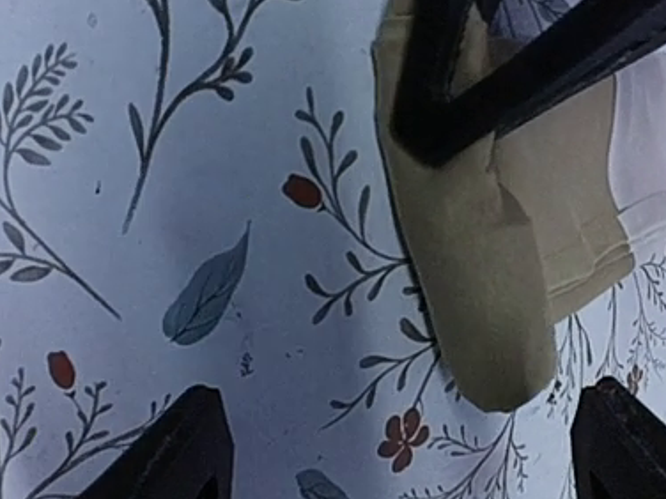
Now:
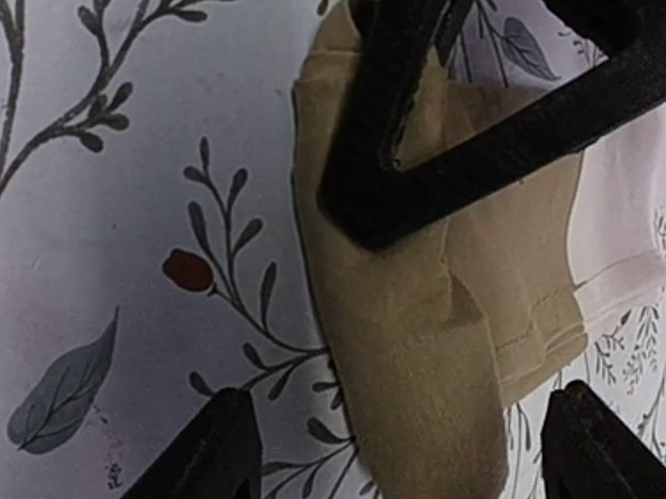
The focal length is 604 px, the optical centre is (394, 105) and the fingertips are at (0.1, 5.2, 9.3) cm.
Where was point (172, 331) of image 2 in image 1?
[291, 241]
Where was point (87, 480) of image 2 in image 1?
[224, 368]
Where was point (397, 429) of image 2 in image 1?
[459, 313]
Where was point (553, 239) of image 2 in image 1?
[595, 169]
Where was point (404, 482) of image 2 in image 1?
[467, 363]
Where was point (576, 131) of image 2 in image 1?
[572, 56]
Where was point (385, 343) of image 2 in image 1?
[445, 240]
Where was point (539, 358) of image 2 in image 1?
[589, 267]
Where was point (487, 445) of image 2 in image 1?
[535, 328]
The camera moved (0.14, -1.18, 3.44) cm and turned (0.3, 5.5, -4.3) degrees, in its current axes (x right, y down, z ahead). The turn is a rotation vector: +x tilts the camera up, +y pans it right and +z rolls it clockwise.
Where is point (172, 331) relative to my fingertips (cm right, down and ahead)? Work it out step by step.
Same point in image 1: (291, 241)
Lens distortion: too large to triangulate
Estimated depth ~ 10.2 cm
Right of the camera ~ -4.1 cm
Down from the camera ~ 4.2 cm
Offset = (right, down, depth) - fingertips = (-4.1, 4.2, 10.2) - (0.1, 5.2, 9.3) = (-4.2, -1.0, 0.9) cm
Between the fingers? maybe
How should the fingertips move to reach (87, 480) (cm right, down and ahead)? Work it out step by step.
Same point in image 1: (224, 368)
Lens distortion: too large to triangulate
Estimated depth ~ 8.7 cm
Right of the camera ~ -5.7 cm
Down from the camera ~ 6.9 cm
Offset = (right, down, depth) - fingertips = (-5.7, 6.9, 8.7) - (0.1, 5.2, 9.3) = (-5.8, 1.7, -0.6) cm
Between the fingers? no
